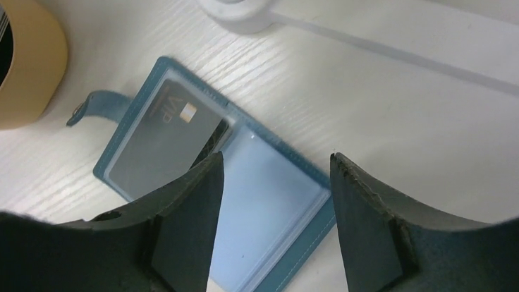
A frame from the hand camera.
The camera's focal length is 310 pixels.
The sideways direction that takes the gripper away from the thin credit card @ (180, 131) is right.
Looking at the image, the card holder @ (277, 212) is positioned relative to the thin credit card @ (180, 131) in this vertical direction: down.
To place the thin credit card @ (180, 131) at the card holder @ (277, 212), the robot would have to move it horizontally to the right in the image.
